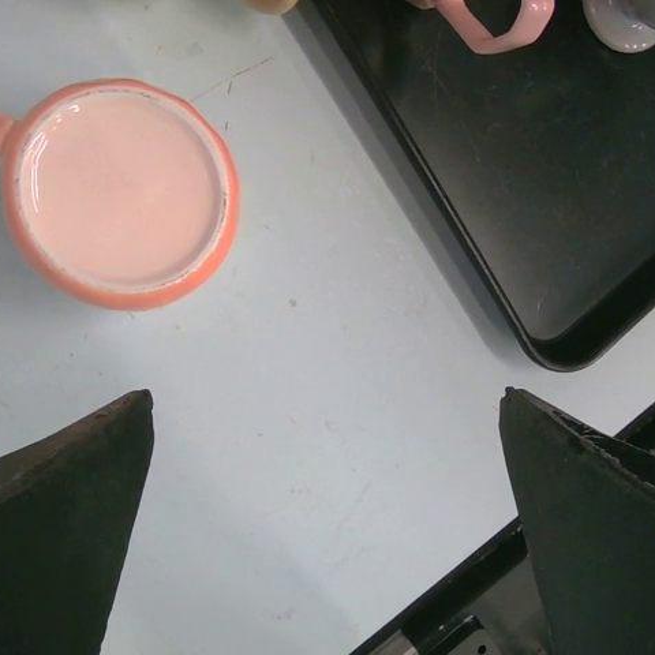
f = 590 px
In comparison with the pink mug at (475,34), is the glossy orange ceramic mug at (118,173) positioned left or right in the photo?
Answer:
Left
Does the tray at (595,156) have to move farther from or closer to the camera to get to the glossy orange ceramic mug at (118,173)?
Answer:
Closer
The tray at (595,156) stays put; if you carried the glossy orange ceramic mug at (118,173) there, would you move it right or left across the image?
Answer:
Right
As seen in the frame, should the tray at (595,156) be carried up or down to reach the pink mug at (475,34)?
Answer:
Up
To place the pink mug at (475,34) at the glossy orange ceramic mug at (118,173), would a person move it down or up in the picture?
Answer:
Down
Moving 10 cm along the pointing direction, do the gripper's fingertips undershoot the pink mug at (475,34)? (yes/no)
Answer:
Yes
